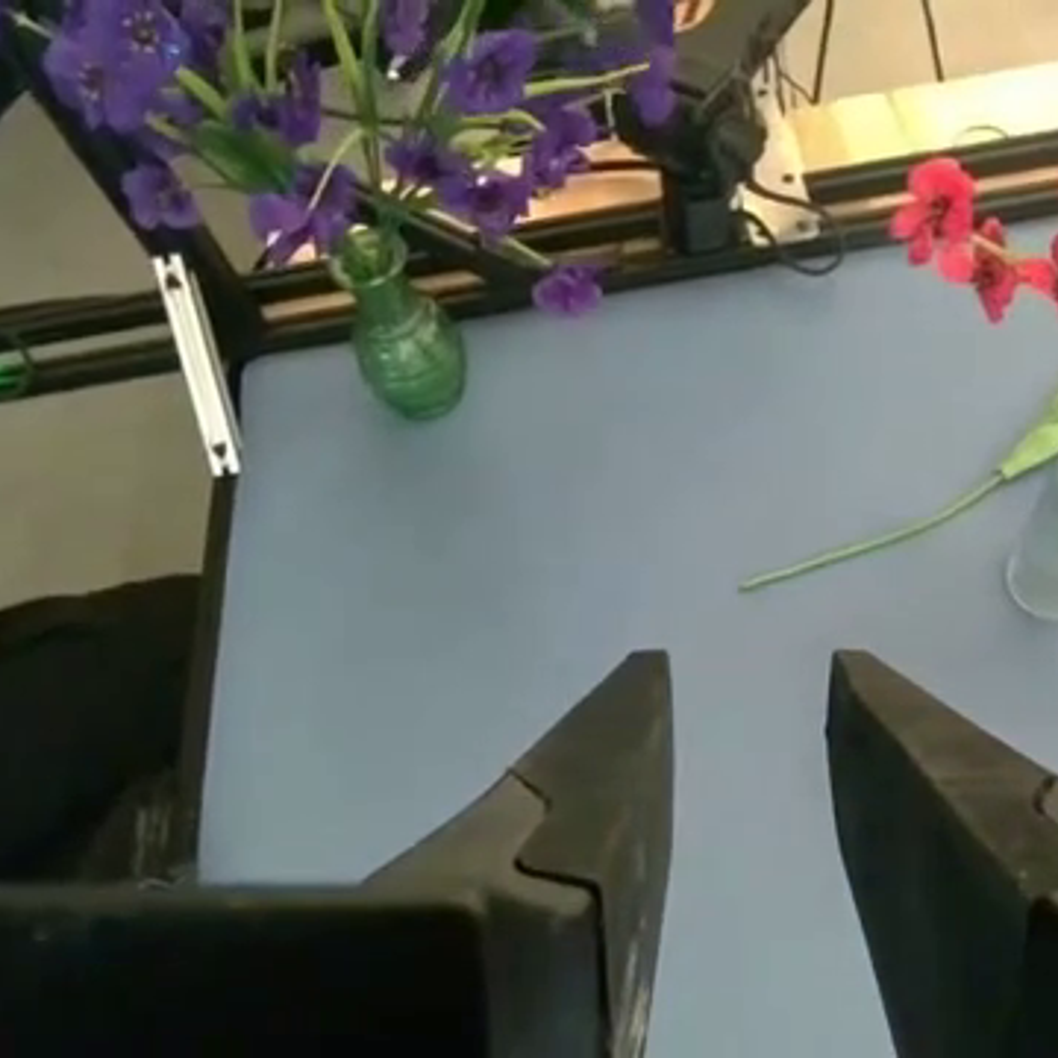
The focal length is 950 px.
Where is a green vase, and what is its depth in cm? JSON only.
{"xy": [407, 336], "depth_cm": 61.9}
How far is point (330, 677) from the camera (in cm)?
58.9
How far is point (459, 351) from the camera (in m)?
0.664
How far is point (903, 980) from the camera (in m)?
0.080
